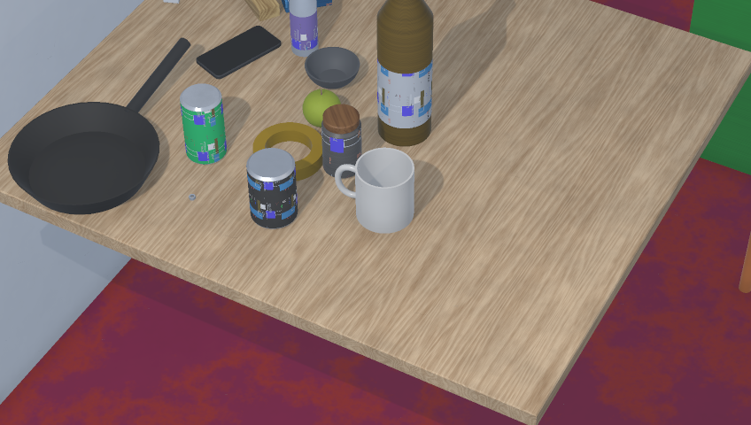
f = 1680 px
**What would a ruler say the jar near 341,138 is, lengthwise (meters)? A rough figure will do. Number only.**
0.1

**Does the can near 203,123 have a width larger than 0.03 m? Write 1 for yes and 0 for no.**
1

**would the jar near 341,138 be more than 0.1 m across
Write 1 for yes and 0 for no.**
0

